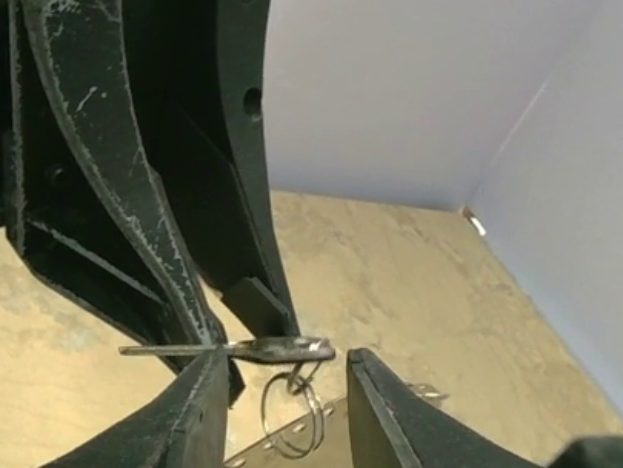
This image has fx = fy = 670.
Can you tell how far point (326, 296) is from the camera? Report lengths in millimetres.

685 mm

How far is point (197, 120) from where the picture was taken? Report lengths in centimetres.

19.4 cm

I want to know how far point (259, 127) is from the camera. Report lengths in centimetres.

19.7 cm

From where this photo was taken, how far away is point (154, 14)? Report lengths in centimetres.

17.5 cm

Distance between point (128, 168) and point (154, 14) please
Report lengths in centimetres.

4.3 cm

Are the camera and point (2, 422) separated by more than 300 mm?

yes

